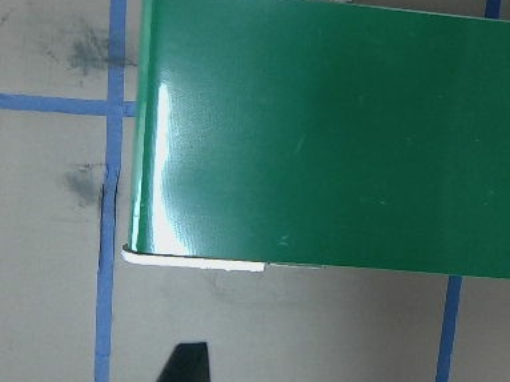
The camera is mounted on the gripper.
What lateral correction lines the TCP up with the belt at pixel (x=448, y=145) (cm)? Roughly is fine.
5 to the right
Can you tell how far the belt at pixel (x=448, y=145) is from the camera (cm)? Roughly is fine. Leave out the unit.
35
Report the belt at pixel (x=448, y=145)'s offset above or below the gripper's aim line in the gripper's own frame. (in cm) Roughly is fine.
3 up
